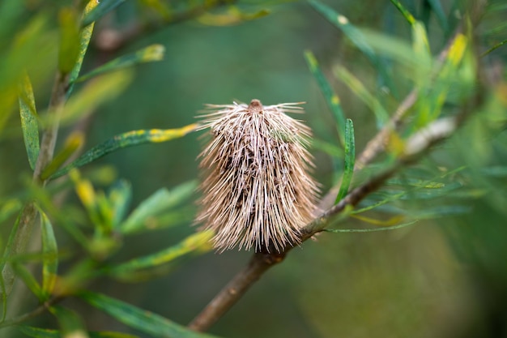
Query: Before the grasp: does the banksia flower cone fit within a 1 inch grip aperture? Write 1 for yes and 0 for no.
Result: 0
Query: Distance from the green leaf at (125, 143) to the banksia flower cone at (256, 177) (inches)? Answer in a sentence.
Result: The straight-line distance between the banksia flower cone at (256, 177) and the green leaf at (125, 143) is 2.7 inches.
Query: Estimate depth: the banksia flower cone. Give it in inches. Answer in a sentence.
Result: Measured from the camera, the banksia flower cone is 15.7 inches away.
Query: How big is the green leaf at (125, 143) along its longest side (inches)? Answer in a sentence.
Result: The length of the green leaf at (125, 143) is about 2.7 inches.
